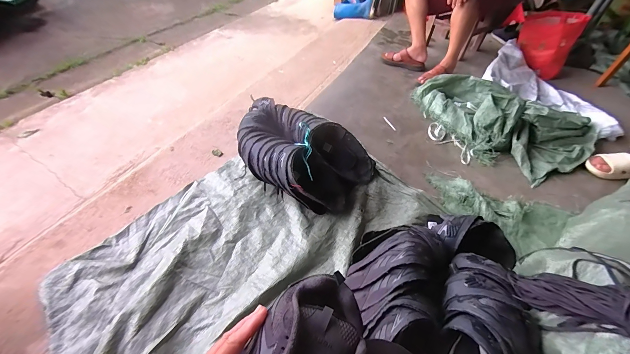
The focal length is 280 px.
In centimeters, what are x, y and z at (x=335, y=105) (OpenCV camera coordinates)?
(10.6, -37.5, 144.8)

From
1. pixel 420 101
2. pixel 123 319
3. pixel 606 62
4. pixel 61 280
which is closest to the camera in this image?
pixel 123 319

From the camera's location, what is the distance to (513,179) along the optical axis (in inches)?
45.17

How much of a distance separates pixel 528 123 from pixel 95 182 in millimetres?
1846

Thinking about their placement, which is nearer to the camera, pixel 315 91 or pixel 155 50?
pixel 315 91

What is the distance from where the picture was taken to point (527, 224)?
3.215 feet

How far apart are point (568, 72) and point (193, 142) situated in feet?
7.737

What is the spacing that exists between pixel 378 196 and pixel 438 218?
214 mm

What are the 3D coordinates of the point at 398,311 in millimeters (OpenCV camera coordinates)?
(189, 302, 626)

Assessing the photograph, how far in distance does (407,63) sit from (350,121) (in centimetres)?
72.5

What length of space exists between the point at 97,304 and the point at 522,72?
2.186 m

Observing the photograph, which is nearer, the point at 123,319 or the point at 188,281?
the point at 123,319

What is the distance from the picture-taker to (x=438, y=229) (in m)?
0.844

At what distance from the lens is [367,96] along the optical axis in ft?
4.899

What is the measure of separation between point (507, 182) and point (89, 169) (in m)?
1.706

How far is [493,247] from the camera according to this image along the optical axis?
2.720 feet

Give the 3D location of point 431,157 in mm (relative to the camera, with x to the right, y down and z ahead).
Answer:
(501, -86, 1195)

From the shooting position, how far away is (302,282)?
0.349 meters

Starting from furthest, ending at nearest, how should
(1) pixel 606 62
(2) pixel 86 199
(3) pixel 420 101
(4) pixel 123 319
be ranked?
(1) pixel 606 62 > (3) pixel 420 101 > (2) pixel 86 199 > (4) pixel 123 319

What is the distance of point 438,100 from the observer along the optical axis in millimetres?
1388

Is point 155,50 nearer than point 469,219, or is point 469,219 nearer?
point 469,219

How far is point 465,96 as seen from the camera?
152.4cm

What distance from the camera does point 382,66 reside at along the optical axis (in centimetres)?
179.4
